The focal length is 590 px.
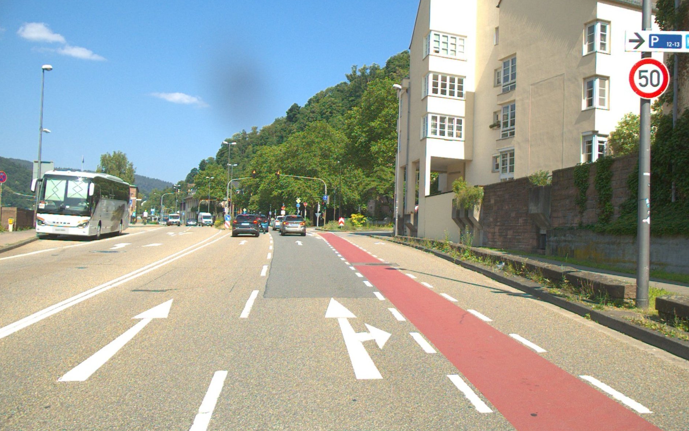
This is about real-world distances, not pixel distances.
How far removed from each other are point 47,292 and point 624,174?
16218 millimetres

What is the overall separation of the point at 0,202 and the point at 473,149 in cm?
2899

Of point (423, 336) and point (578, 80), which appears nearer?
point (423, 336)

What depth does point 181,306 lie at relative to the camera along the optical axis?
9.64 metres

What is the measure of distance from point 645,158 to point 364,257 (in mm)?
9893

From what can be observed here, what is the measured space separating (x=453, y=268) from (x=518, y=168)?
61.7ft

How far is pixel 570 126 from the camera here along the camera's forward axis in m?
30.9

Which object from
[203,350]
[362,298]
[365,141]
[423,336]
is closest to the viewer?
[203,350]

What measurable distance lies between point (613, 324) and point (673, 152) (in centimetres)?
945

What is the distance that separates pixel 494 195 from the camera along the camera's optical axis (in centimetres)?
2821

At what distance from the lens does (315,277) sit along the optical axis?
14239 millimetres

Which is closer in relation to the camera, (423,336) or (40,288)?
(423,336)

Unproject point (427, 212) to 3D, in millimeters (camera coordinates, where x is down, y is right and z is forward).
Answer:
(-169, 5444, 39000)

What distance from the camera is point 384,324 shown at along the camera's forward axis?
27.5 feet

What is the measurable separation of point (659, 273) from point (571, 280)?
4.08m

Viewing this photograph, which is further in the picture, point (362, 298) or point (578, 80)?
point (578, 80)

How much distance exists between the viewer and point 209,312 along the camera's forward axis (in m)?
9.07

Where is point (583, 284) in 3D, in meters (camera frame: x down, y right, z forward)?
(1.18, 4.29, 10.59)

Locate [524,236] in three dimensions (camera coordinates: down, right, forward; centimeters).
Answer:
(83, 762, 2490)

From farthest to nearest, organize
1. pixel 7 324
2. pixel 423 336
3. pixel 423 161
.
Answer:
pixel 423 161 > pixel 7 324 > pixel 423 336

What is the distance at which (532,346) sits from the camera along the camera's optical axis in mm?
6986

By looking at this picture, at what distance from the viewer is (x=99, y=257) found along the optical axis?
20542mm

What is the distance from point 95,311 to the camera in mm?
8870
